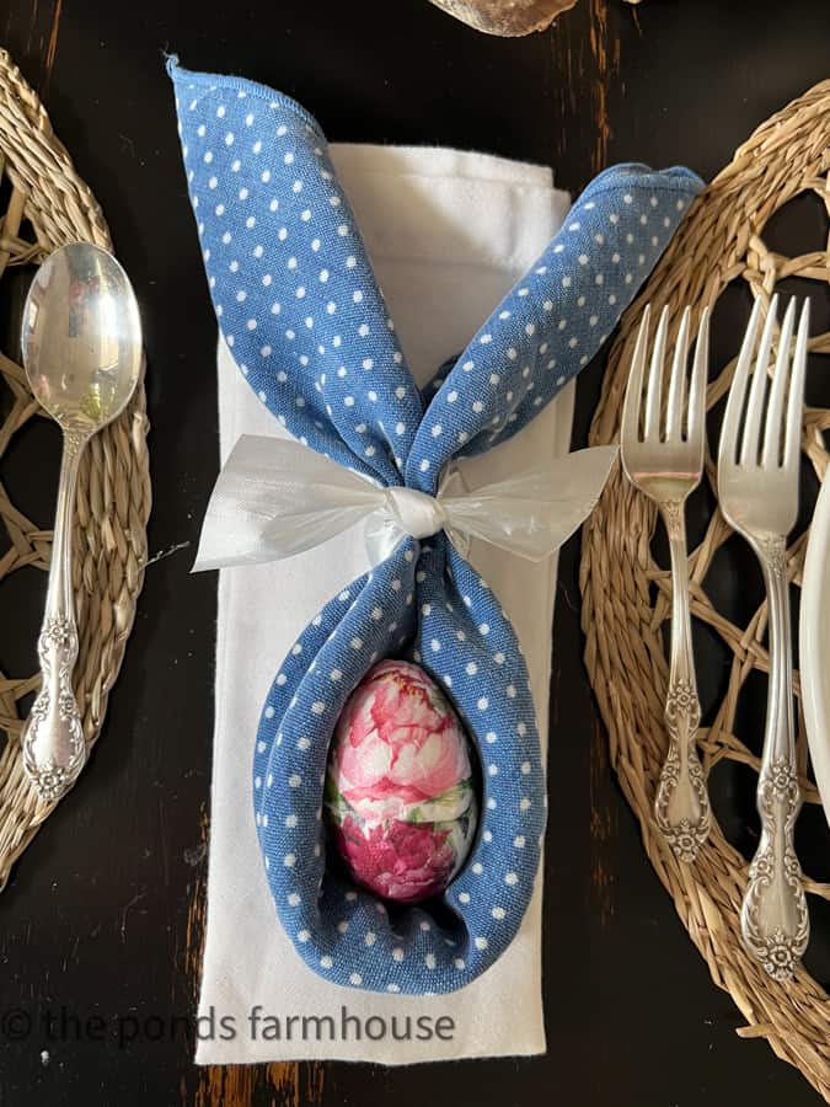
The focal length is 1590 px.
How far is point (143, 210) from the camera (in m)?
0.482
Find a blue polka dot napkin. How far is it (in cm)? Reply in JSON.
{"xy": [399, 438], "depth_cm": 43.6}
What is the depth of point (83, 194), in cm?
47.3
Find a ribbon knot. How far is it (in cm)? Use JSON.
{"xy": [341, 498], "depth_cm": 43.5}
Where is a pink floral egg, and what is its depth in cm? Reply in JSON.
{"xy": [400, 784], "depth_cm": 40.7}
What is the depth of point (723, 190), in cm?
50.0
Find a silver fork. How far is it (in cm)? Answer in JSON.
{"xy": [767, 533], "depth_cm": 47.8}
